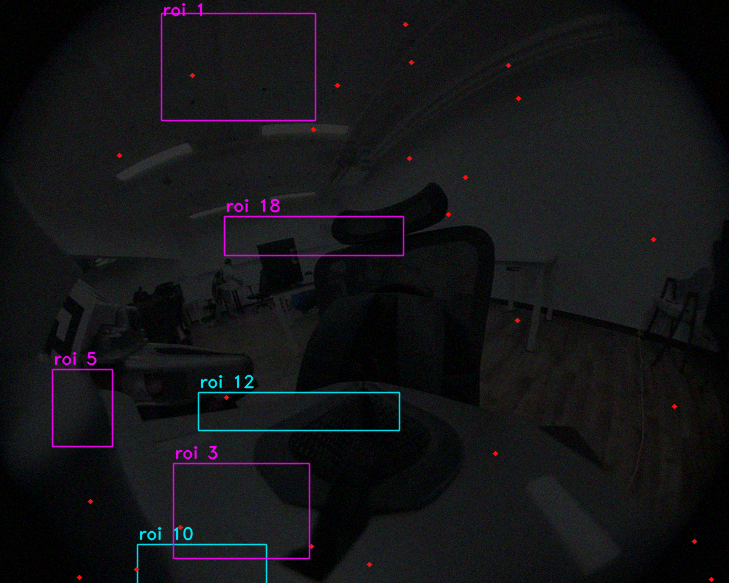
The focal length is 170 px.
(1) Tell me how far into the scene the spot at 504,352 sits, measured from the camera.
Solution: Roughly 116.2 cm
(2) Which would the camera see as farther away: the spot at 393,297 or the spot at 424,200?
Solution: The spot at 424,200
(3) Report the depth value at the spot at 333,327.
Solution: Roughly 27.6 cm
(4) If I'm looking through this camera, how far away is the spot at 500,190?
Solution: Roughly 159.4 cm
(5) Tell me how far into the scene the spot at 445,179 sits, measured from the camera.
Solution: Roughly 223.1 cm
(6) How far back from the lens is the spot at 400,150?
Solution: Roughly 282.7 cm
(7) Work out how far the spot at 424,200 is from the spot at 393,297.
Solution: Roughly 32.4 cm
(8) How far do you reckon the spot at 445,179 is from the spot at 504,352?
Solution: Roughly 250.4 cm
